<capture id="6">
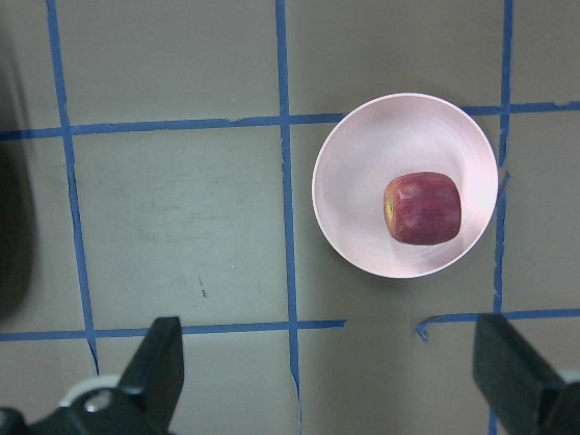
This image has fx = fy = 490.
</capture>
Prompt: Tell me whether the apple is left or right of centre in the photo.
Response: right

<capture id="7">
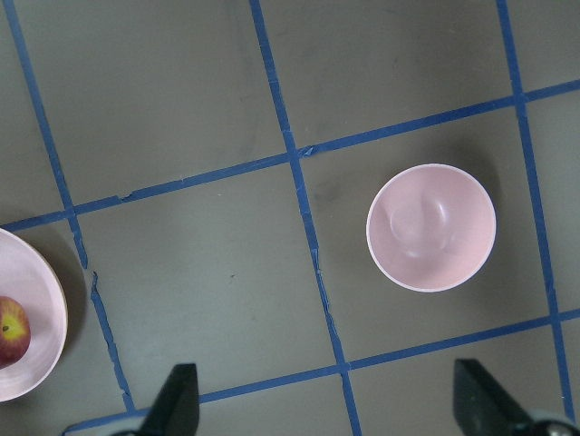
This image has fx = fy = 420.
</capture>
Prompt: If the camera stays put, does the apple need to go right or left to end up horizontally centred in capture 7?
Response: right

